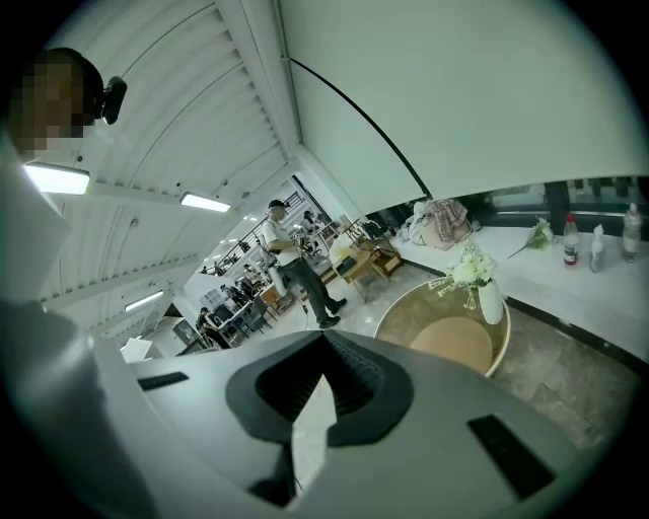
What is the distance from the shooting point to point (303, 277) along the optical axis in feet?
6.46

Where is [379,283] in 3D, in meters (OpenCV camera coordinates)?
(0.771, 0.402, 2.045)

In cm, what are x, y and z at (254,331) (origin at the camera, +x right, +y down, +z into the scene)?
(-213.2, 234.4, 409.4)

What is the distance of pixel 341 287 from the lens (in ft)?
9.36

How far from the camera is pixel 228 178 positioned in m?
2.47

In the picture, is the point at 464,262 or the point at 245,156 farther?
the point at 245,156

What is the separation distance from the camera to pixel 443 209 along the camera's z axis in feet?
2.89

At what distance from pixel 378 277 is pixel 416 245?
3.127 feet

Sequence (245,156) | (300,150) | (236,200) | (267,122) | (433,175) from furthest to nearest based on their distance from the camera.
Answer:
(236,200) → (300,150) → (245,156) → (267,122) → (433,175)

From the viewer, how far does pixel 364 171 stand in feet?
5.38

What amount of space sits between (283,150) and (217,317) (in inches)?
209.67

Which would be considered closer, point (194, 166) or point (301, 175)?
point (194, 166)

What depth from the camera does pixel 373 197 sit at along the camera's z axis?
1.91 metres

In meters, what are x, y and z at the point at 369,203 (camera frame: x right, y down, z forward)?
(0.674, -0.770, 2.175)

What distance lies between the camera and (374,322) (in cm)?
147.3

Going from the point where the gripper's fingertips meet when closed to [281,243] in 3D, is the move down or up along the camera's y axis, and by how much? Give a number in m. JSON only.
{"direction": "up", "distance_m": 0.186}

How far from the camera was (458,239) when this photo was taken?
89.3 cm

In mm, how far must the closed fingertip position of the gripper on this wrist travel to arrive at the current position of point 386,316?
861

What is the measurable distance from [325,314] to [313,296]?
31.0cm

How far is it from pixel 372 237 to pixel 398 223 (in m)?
0.45

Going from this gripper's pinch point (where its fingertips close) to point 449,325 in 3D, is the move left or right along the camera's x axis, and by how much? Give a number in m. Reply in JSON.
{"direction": "right", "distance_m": 0.740}

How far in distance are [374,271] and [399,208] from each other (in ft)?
3.55

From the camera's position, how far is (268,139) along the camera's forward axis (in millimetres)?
2310

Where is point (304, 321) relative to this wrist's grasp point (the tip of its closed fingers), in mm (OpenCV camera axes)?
(-361, 1196, 2577)

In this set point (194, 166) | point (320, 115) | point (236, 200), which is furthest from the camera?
point (236, 200)

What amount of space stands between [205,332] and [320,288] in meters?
3.96

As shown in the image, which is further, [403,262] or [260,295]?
[260,295]
